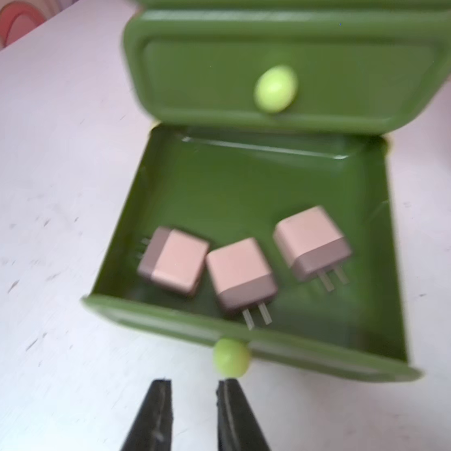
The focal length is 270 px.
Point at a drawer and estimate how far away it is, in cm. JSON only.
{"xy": [371, 63], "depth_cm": 15.0}
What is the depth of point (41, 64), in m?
0.393
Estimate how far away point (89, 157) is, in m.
0.303
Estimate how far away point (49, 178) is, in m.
0.293
